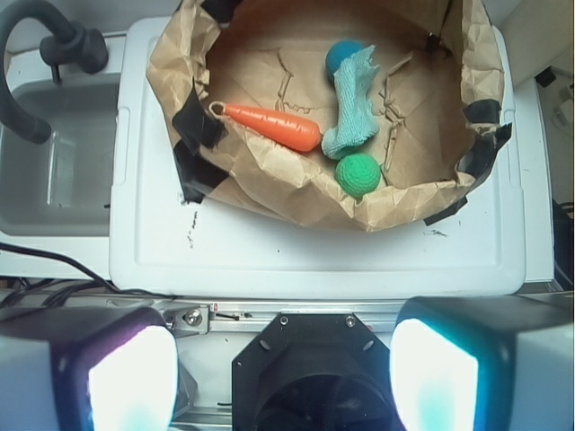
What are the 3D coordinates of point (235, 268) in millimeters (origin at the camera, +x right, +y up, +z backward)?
(-36, -47, -283)

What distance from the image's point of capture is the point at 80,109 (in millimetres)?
341

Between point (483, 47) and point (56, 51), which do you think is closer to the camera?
point (483, 47)

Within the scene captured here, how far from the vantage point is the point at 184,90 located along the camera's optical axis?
199 millimetres

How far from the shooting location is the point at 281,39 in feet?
0.960

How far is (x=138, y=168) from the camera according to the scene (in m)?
0.295

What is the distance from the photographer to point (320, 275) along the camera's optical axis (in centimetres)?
28.0

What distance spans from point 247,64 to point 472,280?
12.11 inches

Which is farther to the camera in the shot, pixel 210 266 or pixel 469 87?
pixel 210 266

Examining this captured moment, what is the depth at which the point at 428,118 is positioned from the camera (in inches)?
10.98

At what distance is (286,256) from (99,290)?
20.2cm

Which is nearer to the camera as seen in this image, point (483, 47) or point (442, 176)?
point (483, 47)

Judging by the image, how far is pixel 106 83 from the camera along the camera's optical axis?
326 mm

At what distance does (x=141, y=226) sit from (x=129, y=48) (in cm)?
19.5

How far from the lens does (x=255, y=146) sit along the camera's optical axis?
7.65 inches

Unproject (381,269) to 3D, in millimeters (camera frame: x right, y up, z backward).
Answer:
(103, -48, -280)

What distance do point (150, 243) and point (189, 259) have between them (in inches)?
1.66

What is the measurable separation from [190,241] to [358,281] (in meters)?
0.164

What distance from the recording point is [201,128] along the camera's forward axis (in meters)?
0.195

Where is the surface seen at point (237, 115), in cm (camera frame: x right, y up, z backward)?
(-3.2, 9.3, -26.2)

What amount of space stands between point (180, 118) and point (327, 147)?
0.129 meters
